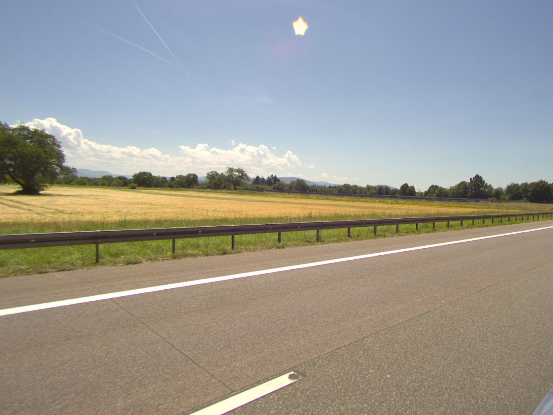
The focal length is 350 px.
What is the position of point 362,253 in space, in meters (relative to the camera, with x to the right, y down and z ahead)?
(2.50, 1.27, 10.06)

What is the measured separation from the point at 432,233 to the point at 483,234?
2.26 m

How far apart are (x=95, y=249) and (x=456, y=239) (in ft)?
43.1

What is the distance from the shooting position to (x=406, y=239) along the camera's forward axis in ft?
46.2

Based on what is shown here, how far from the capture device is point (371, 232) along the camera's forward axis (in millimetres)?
16891

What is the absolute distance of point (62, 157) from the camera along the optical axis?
66777mm

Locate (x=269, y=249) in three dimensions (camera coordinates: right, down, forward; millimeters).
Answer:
(-210, 1255, 10877)

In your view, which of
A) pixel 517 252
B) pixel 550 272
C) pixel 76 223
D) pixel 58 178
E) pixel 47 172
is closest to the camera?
pixel 550 272

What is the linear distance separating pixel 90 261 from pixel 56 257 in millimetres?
1617

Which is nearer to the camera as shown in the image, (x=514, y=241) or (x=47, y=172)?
(x=514, y=241)

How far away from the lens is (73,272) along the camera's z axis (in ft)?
24.4

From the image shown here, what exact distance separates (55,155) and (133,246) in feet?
221

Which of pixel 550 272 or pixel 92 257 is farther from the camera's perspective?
pixel 92 257

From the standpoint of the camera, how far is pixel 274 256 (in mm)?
9645

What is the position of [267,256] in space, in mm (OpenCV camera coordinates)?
(-241, 1283, 9612)

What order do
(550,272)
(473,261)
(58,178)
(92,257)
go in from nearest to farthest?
(550,272), (473,261), (92,257), (58,178)

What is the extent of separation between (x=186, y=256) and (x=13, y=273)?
366 cm

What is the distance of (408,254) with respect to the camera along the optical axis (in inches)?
392

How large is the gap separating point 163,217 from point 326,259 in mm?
12874

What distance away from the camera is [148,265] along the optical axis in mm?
8251

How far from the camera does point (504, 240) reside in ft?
45.3

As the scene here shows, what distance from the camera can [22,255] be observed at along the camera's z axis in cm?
960

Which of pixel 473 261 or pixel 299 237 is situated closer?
pixel 473 261
